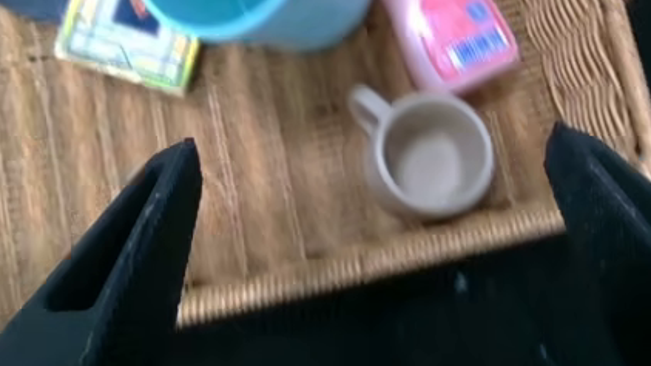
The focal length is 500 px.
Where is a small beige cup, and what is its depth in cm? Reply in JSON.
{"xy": [429, 153], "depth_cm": 23.8}
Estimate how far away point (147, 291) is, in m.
0.087
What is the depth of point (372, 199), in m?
0.261
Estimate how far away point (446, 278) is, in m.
0.264
